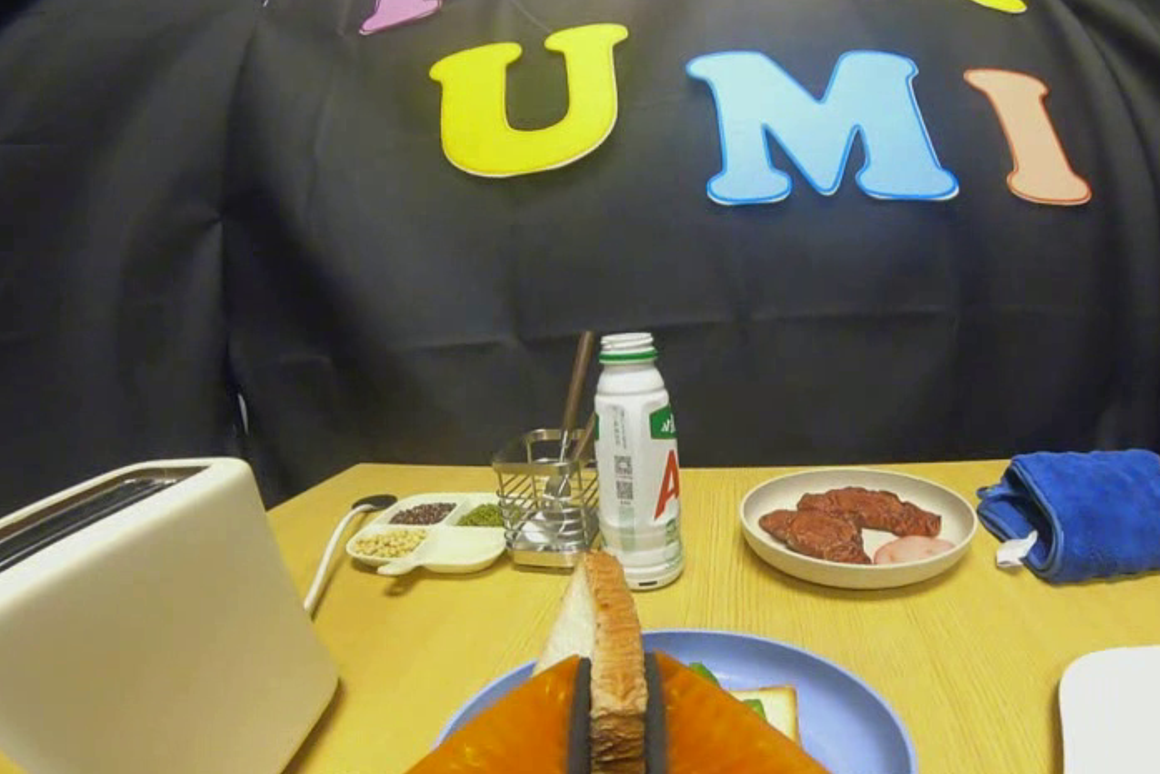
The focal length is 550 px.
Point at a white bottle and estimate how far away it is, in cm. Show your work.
Position in the image: (639, 466)
Edges: (597, 463), (677, 460)
Apparent size = √((677 - 597)² + (463 - 460)²) = 80 px
Real size ≈ 5.6 cm
Depth = focal length · real size / apparent size = 550 · 5.6 / 80 = 38.5 cm
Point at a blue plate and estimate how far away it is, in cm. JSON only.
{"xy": [849, 708], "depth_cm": 21.4}
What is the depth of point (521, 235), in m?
0.72
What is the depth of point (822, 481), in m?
0.53
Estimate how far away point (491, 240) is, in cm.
72.3
